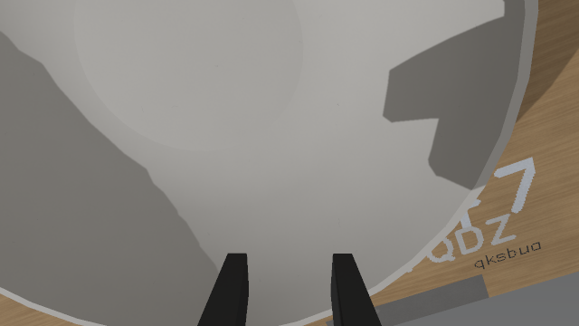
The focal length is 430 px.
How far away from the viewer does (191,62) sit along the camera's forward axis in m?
0.152

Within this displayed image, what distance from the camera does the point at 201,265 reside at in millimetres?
171

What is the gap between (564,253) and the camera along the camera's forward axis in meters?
0.203

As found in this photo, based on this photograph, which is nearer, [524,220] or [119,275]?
[119,275]

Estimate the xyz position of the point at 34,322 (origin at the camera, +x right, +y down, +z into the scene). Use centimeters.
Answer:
(-13.4, 8.4, 22.6)

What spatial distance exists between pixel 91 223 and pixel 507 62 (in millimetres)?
152

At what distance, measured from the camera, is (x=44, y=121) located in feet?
0.515

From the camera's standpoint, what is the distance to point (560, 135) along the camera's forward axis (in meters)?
0.172

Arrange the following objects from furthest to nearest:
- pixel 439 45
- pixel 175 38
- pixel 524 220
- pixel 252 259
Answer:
pixel 524 220 > pixel 252 259 > pixel 175 38 > pixel 439 45

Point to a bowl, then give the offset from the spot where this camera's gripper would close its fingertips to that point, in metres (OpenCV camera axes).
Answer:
(242,146), offset (-0.018, -0.036, 0.053)

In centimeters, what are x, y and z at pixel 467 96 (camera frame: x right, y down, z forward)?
(5.1, -1.9, 12.5)

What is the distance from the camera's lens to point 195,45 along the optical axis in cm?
14.9

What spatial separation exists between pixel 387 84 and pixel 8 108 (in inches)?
5.16

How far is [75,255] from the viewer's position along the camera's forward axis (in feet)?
0.529

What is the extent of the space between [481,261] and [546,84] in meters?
0.088

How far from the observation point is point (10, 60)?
0.477 feet

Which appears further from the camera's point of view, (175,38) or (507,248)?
(507,248)

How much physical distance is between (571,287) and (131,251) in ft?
1.894
